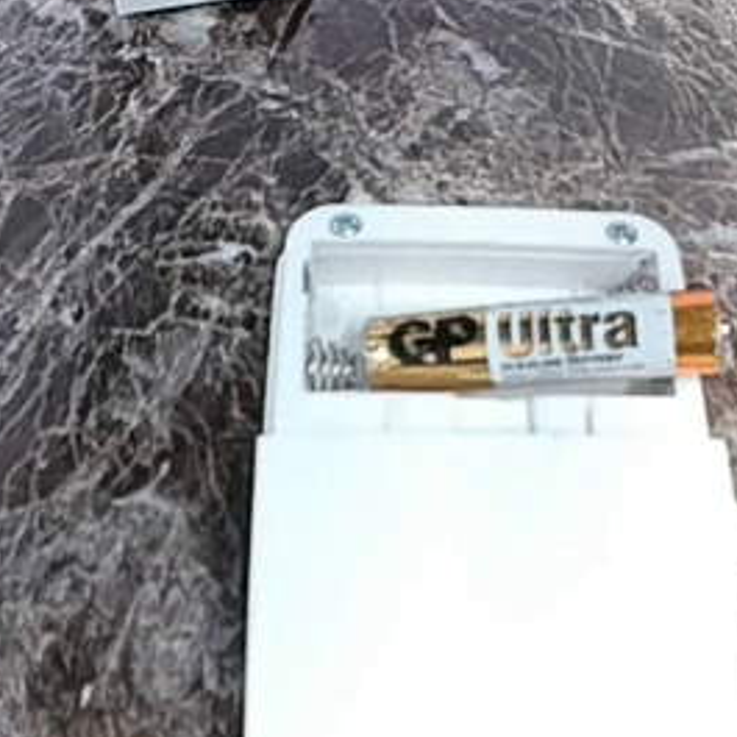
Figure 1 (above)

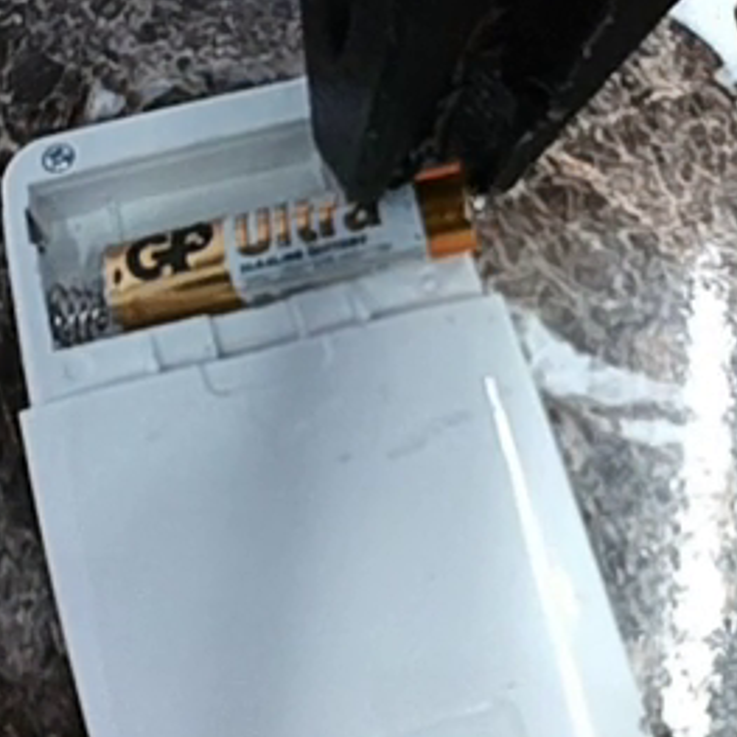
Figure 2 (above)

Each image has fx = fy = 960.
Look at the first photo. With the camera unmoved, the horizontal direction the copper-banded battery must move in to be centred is left.
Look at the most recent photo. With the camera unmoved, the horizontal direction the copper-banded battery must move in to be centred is right.
